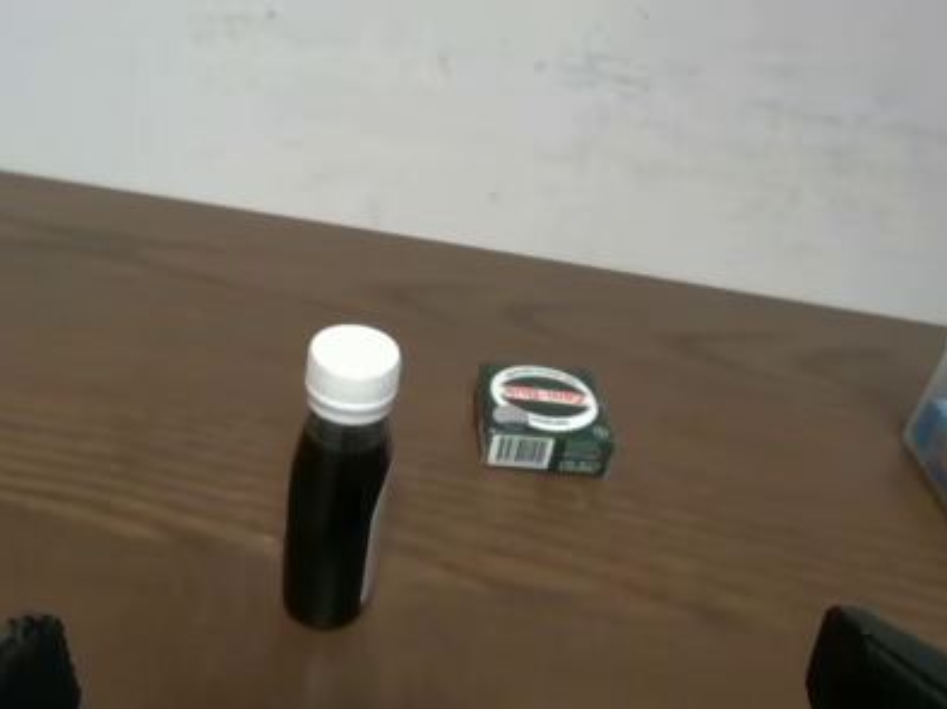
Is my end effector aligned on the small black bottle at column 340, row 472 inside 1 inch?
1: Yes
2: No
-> 2
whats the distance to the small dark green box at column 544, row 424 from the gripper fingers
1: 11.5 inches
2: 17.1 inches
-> 1
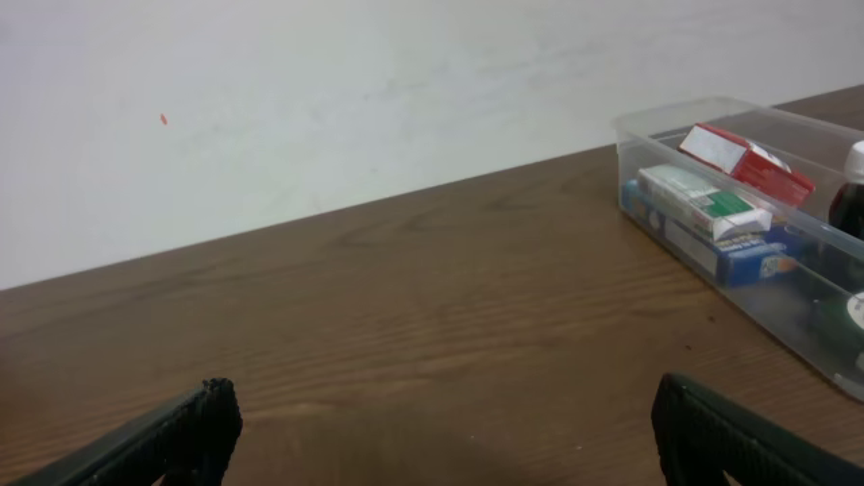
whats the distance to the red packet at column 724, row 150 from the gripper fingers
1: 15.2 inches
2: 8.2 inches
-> 1
